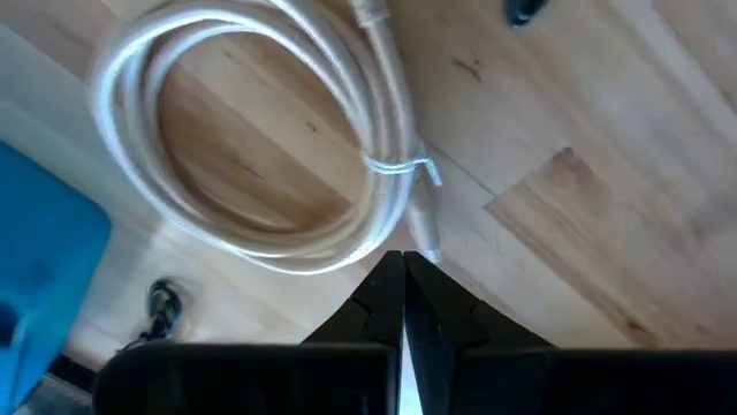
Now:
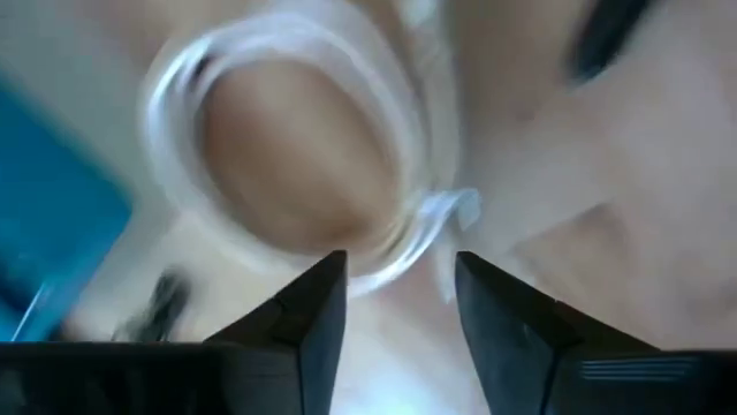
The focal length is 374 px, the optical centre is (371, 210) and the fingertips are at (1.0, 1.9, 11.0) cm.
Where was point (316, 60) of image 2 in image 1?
[266, 31]
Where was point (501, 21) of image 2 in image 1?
out of view
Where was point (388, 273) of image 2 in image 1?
[363, 250]
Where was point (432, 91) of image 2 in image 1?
[381, 51]
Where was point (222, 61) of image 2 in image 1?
[171, 49]
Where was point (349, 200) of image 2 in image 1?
[316, 183]
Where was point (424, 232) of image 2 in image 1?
[392, 201]
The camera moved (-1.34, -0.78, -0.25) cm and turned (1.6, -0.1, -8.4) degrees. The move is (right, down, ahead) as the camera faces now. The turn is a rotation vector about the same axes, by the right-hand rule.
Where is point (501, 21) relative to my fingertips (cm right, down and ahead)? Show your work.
In image 1: out of view, so can't triangulate
Depth ≈ 12.9 cm
Right of the camera = (x - centre x) * depth / focal length = (501 - 371) * 12.9 / 374 = 4.5 cm
Down from the camera = (y - centre y) * depth / focal length = (21 - 210) * 12.9 / 374 = -6.5 cm
Offset = (right, down, depth) - fingertips = (4.5, -6.5, 12.9) - (1.0, 1.9, 11.0) = (3.5, -8.4, 1.9) cm
Would closing now pinch that exact spot? no
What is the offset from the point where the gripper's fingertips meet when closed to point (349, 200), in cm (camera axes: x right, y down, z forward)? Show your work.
In image 1: (316, 183)
Lens distortion: small
Without the rotation = (316, 183) rotated by (-1.6, 0.1, 8.4) degrees = (321, 186)
Shift in x = 321 - 349 = -28 px
Pixels from centre = 321 - 371 = -50 px
Depth = (focal length * move right - pixels from centre * move ahead) / shift = (374 * (-1.34) - (-50) * (-0.25)) / (-28) = (-501.16 - 12.5) / (-28) = -513.66 / (-28) = 18.3 cm
Right of the camera = (x - centre x) * depth / focal length = (349 - 371) * 18.3 / 374 = -1.1 cm
Down from the camera = (y - centre y) * depth / focal length = (200 - 210) * 18.3 / 374 = -0.5 cm
Offset = (right, down, depth) - fingertips = (-1.1, -0.5, 18.3) - (1.0, 1.9, 11.0) = (-2.1, -2.4, 7.3) cm
Would closing now pinch that exact spot? no
